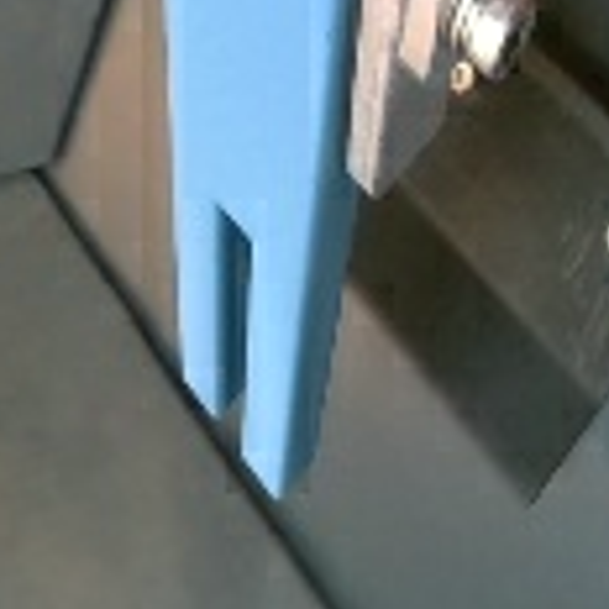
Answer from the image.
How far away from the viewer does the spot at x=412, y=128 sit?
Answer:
Seen from the camera, the spot at x=412, y=128 lies at a depth of 12.7 cm.
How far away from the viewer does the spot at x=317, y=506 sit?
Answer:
Seen from the camera, the spot at x=317, y=506 lies at a depth of 40.9 cm.
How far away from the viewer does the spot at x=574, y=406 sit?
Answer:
Seen from the camera, the spot at x=574, y=406 lies at a depth of 31.8 cm.
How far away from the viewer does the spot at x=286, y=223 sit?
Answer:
Seen from the camera, the spot at x=286, y=223 lies at a depth of 15.6 cm.
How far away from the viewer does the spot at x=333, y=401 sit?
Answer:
Seen from the camera, the spot at x=333, y=401 lies at a depth of 39.5 cm.
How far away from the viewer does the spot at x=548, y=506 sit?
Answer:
Seen from the camera, the spot at x=548, y=506 lies at a depth of 34.3 cm.
